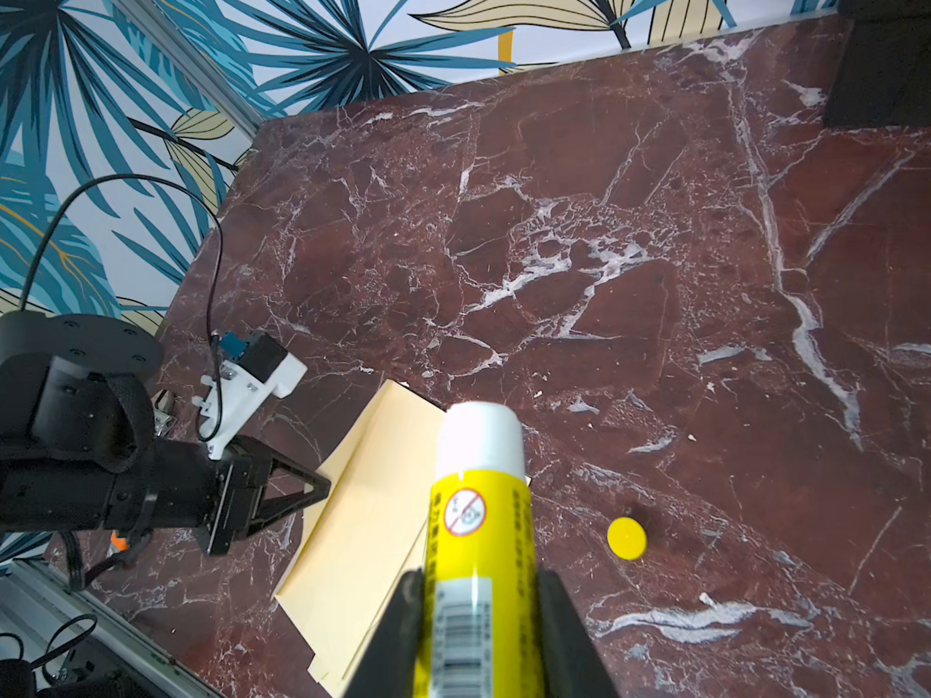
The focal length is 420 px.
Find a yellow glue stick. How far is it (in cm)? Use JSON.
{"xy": [480, 668], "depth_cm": 6.9}
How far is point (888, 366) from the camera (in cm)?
29.1
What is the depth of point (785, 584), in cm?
27.0
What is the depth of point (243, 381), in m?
0.322
